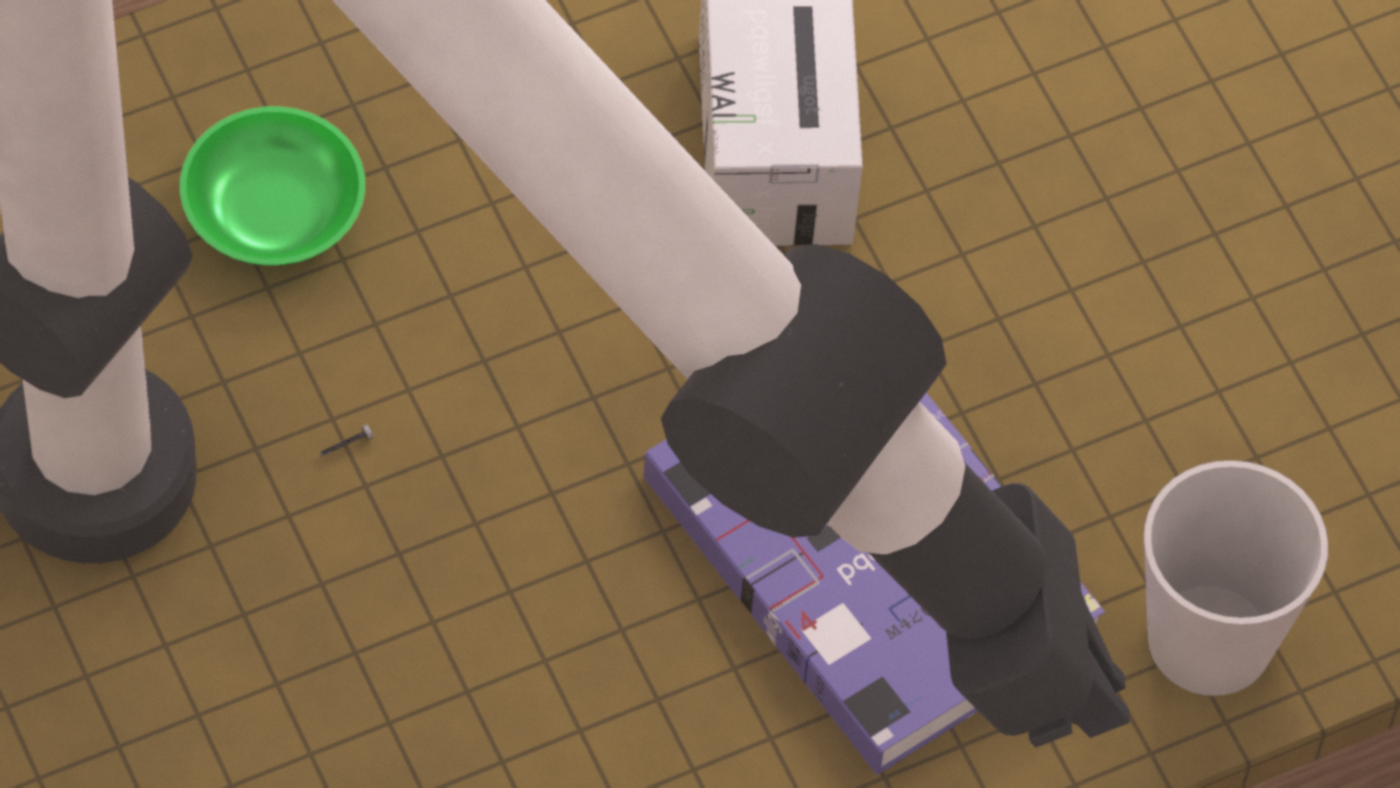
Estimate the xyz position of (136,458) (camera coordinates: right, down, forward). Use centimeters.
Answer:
(-26.0, 3.0, 260.3)

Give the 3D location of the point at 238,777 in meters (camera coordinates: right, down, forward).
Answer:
(-0.211, 0.175, 2.581)

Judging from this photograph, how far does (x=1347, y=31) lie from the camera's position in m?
2.804

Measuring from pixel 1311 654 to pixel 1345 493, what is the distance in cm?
8.8

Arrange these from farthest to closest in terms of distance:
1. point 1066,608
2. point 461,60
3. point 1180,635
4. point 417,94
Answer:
point 417,94 > point 1180,635 > point 1066,608 > point 461,60

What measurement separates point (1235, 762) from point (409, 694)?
383 mm

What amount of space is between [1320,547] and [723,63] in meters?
0.380

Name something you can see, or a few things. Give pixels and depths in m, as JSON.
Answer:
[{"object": "bowl", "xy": [272, 185], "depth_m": 2.731}, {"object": "cup", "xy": [1228, 572], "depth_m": 2.634}]

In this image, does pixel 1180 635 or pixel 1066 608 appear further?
pixel 1180 635

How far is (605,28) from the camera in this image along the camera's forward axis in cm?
278.7

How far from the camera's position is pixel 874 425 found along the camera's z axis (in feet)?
6.646

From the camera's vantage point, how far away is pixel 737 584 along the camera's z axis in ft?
8.619

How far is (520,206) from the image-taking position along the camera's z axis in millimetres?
2736

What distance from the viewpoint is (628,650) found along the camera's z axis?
2.621 metres

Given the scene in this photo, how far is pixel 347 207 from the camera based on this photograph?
2.716m

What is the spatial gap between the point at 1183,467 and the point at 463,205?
371 mm

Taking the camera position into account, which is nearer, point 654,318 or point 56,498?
point 654,318

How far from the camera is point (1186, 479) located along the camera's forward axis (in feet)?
8.418
